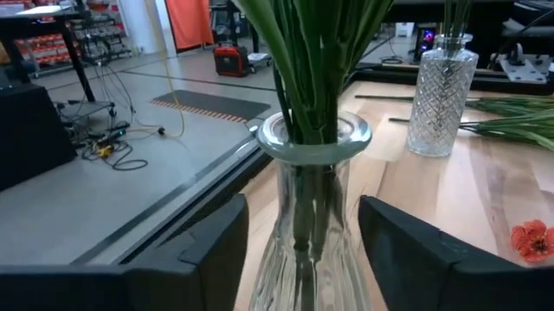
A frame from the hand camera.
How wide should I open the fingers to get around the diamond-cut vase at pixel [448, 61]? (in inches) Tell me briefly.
2.1 inches or so.

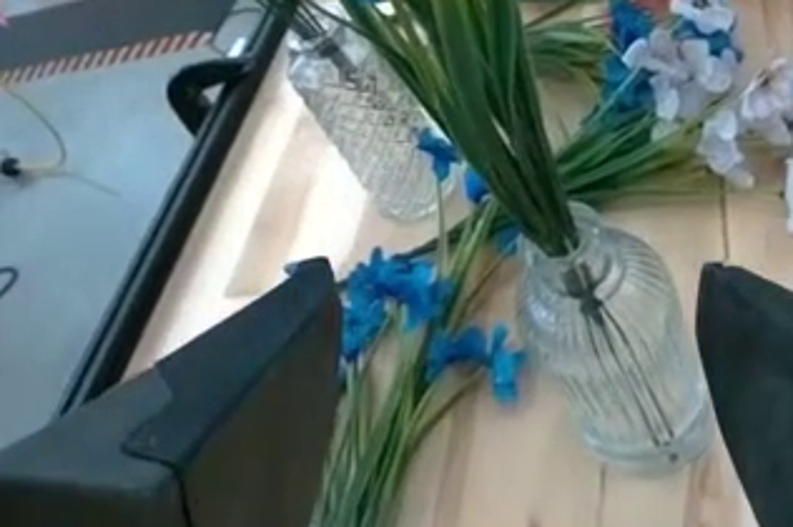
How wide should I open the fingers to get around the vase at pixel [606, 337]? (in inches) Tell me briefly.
2.2 inches or so.

